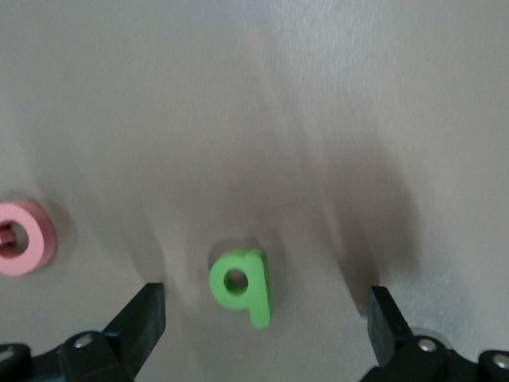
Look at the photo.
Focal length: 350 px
**Question:** How much left-right adjustment before the fingers are lined up with the green letter? Use a full sentence.
**Answer:** I need to move sideways to line up with the green letter, and the move is 5 millimeters left.

